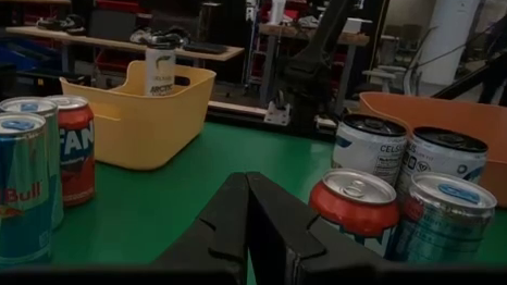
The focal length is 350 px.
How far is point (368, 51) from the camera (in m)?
3.215
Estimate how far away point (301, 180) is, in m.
0.552
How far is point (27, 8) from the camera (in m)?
3.686
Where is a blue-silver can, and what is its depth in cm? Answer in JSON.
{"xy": [41, 107], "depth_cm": 34.4}
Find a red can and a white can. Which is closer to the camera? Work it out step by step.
Red can: at (75, 115), depth ~ 38.7 cm
White can: at (371, 137), depth ~ 29.0 cm
Compare the depths: 29.0 < 38.7
Closer: white can
